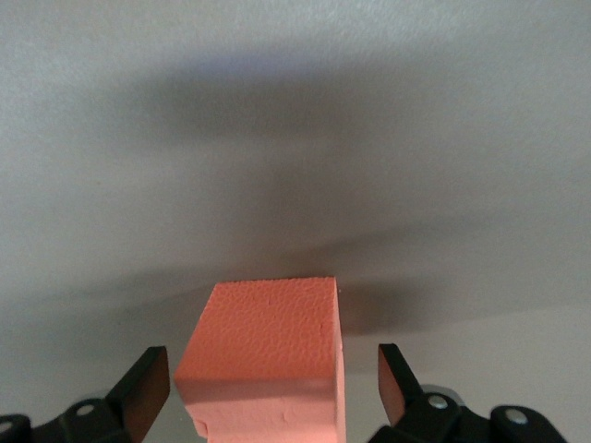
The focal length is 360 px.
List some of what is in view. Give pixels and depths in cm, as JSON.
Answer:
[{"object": "orange block", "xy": [264, 355], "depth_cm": 13.6}]

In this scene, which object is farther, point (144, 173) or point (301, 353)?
point (144, 173)

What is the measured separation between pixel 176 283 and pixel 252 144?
0.287 feet

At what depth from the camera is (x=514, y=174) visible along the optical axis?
0.483 feet

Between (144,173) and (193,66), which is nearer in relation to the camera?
(193,66)

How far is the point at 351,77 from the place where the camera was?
136 millimetres

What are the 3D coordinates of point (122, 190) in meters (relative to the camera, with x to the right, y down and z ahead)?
(-0.082, -0.015, 0.166)

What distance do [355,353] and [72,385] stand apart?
0.188m

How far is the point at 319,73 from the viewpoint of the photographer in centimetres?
13.6

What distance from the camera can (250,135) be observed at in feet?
0.490

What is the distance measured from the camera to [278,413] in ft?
0.435

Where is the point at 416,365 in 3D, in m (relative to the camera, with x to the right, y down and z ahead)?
(0.067, 0.081, 0.200)

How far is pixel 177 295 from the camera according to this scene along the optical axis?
0.630ft

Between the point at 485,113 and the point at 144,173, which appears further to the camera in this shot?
the point at 144,173

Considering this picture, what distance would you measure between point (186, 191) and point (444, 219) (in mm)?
117

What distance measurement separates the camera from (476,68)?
0.131 meters

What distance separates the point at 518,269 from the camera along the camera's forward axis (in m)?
0.167

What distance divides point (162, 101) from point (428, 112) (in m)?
0.107
